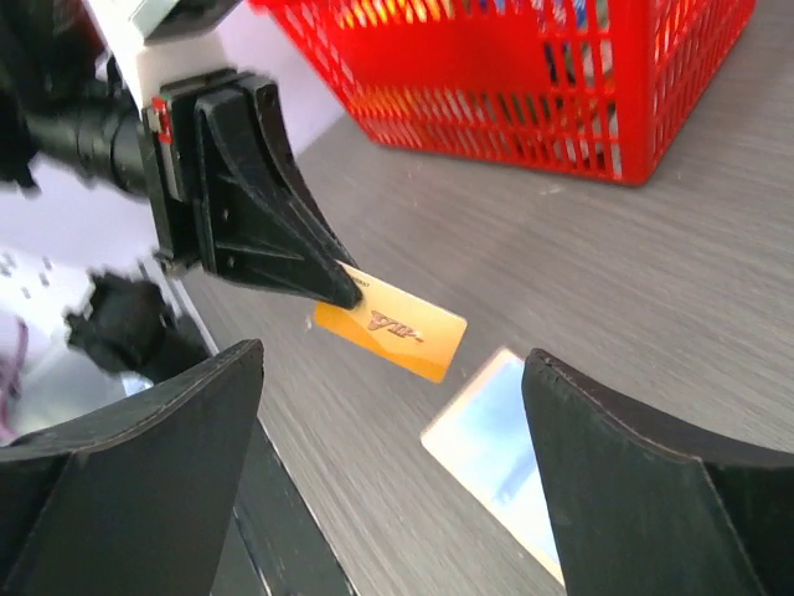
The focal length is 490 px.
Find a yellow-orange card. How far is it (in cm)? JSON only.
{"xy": [392, 323], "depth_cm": 26.1}
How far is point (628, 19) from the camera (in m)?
0.302
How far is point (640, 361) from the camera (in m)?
0.350
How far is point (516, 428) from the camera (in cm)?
35.8
